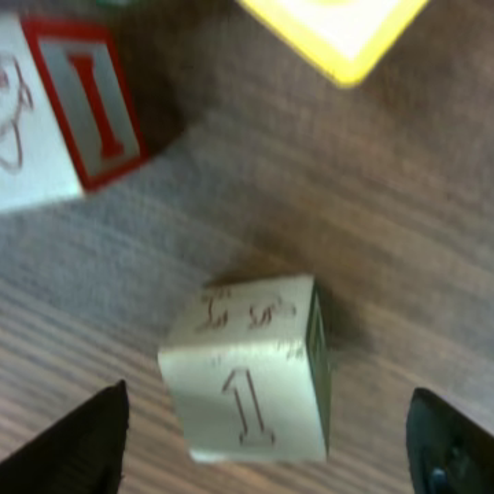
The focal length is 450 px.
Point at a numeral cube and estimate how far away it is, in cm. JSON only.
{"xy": [246, 371], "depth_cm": 8.4}
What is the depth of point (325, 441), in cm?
9.0
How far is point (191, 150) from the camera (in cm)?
10.0
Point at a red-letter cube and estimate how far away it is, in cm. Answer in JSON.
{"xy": [4, 110], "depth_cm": 7.1}
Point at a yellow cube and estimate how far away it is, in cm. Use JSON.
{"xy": [334, 29], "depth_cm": 5.9}
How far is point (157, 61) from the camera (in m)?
0.093
